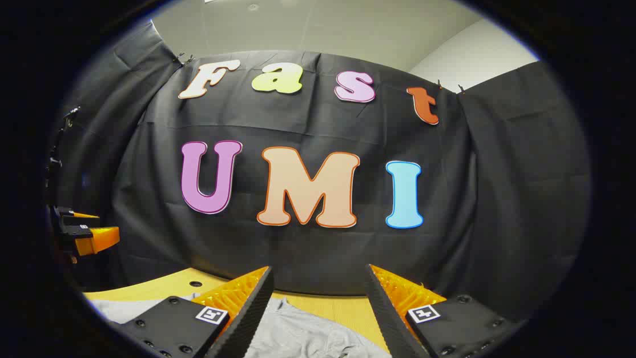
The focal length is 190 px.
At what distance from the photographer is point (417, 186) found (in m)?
0.708

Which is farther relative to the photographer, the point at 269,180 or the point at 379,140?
the point at 379,140

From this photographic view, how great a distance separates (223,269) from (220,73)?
3.332 ft

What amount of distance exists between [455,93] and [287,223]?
1488 mm

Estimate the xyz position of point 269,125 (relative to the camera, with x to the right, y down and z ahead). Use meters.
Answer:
(-0.200, -0.253, 0.717)

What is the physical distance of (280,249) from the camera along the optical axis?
62.4cm

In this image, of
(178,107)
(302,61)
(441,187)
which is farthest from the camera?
(302,61)

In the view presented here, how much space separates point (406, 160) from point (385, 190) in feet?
0.663

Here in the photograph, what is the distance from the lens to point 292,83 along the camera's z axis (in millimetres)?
780

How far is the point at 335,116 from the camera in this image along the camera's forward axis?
0.785 meters

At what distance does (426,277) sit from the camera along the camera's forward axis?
581mm

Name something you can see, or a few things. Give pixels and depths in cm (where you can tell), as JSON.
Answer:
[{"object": "off-white ceiling", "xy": [325, 20]}, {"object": "yellow table", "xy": [182, 286], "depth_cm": 44.2}, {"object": "grey garment", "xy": [308, 346]}]

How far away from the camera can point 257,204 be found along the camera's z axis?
0.652 metres

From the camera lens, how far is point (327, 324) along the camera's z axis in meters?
0.363

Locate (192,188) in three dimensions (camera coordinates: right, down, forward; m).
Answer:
(-0.497, 0.034, 0.600)

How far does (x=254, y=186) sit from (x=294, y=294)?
506 millimetres

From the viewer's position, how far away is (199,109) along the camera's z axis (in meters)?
0.606

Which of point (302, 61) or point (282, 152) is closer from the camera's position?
point (282, 152)
